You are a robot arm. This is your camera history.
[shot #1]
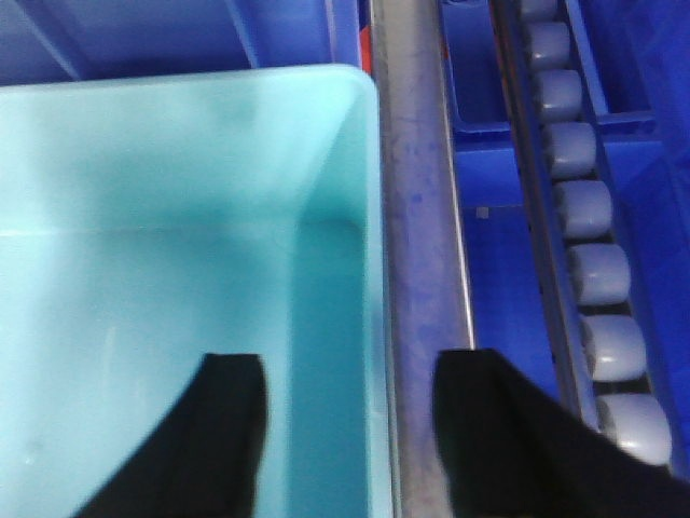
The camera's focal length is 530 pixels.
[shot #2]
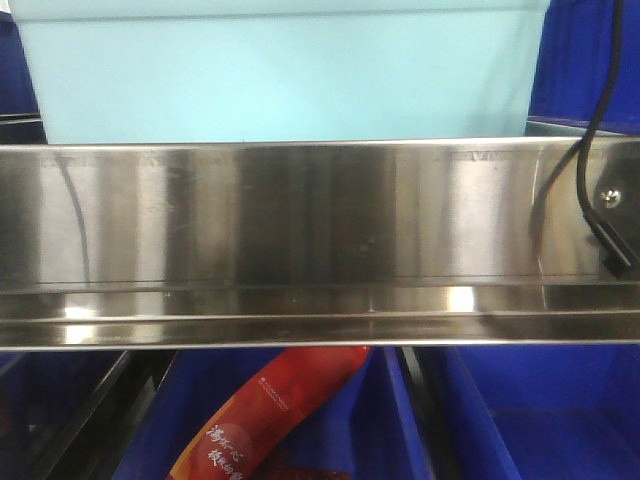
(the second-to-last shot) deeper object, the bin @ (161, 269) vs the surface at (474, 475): the bin @ (161, 269)
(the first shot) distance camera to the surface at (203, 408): 9 cm
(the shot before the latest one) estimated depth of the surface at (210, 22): 18 cm
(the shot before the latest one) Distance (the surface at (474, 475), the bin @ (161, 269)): 22 cm
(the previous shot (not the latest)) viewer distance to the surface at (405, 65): 28 cm
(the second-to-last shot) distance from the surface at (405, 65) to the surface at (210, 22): 13 cm
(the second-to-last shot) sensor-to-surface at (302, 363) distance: 26 cm
